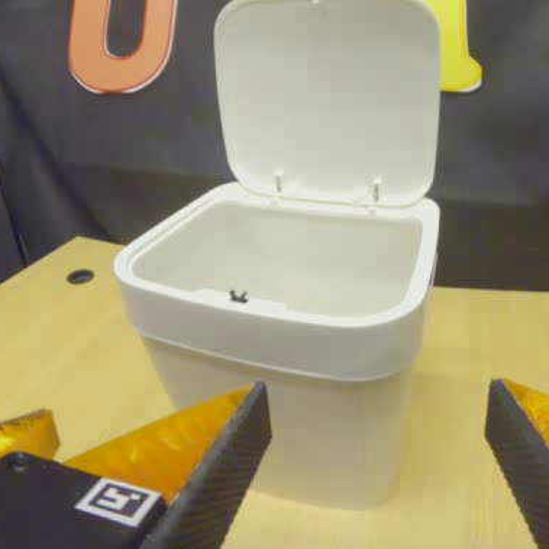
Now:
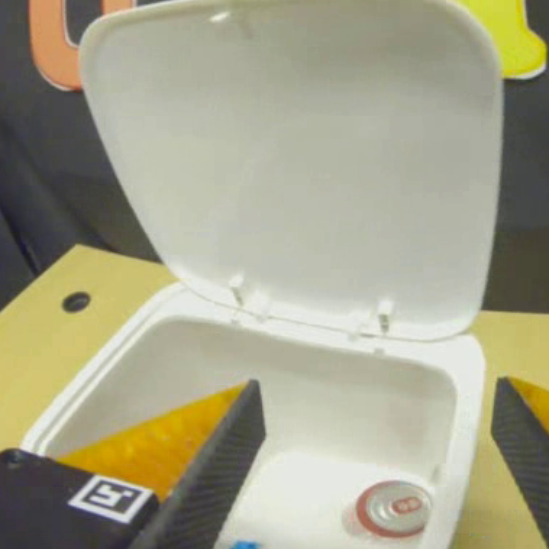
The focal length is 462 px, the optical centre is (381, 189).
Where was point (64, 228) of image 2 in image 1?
[65, 223]
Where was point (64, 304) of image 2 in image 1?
[68, 278]
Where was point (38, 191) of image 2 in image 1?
[45, 188]
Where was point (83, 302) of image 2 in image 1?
[87, 277]
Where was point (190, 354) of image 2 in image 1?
[234, 233]
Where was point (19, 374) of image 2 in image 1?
[24, 325]
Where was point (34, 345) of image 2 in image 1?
[33, 311]
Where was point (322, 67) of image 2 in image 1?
[360, 33]
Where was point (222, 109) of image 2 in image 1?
[303, 53]
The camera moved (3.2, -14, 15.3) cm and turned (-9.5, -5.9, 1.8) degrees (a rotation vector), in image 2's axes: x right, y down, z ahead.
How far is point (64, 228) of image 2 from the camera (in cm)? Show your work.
In image 1: (65, 223)
Lens distortion: too large to triangulate
Depth ≈ 76.2 cm
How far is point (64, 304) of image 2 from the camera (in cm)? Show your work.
In image 1: (68, 278)
Lens distortion: too large to triangulate
Depth ≈ 59.7 cm
